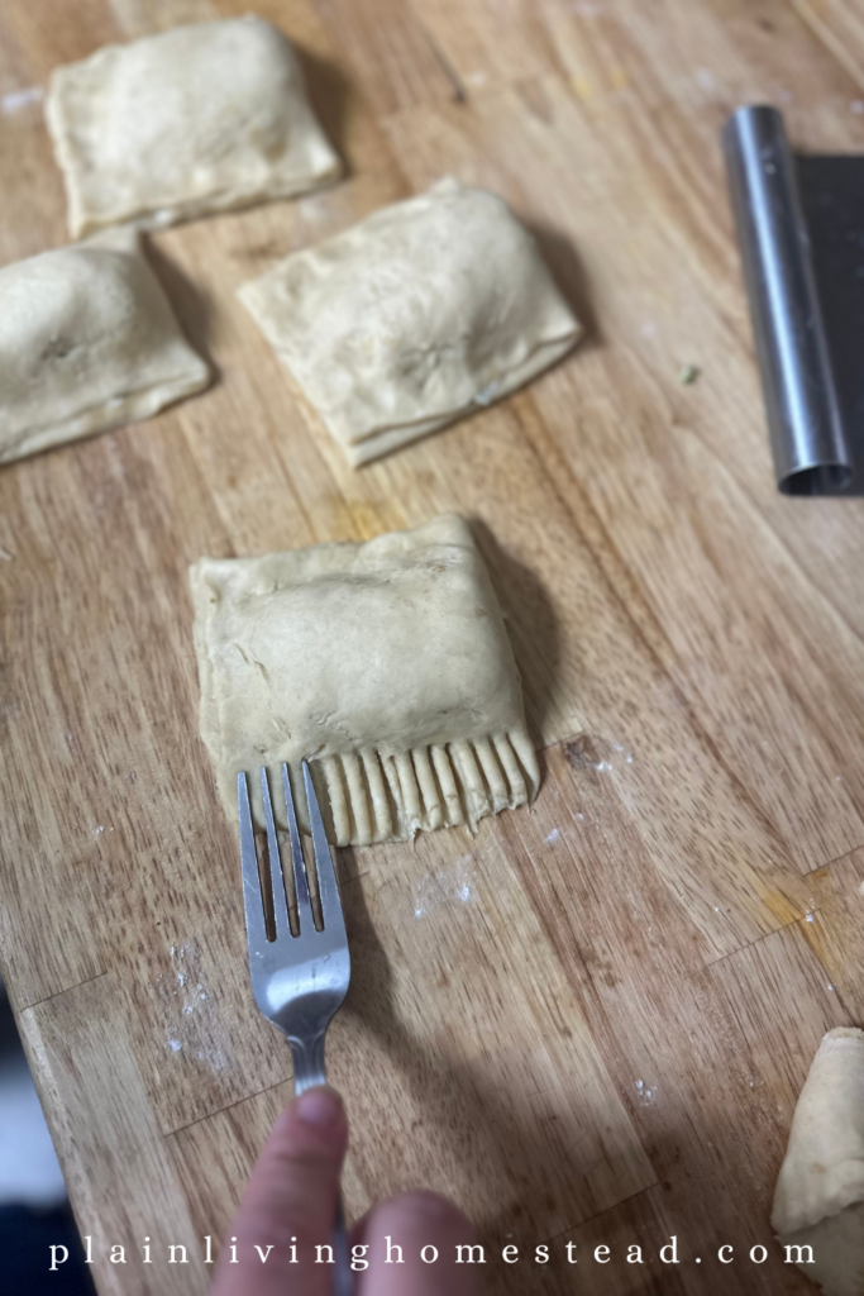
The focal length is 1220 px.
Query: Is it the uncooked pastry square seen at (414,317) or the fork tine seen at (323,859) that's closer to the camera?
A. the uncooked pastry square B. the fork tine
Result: B.
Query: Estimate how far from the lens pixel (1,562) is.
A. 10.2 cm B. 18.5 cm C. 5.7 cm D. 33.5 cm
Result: D.
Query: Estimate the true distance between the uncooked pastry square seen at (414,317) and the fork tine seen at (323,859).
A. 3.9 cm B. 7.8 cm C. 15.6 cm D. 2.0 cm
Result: C.
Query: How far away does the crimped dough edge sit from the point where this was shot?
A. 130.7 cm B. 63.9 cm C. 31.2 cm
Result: C.
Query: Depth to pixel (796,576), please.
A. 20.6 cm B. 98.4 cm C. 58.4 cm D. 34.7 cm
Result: D.
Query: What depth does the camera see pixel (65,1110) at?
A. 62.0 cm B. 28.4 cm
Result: B.
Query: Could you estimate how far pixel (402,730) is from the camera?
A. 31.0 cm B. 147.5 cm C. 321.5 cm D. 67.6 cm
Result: A.
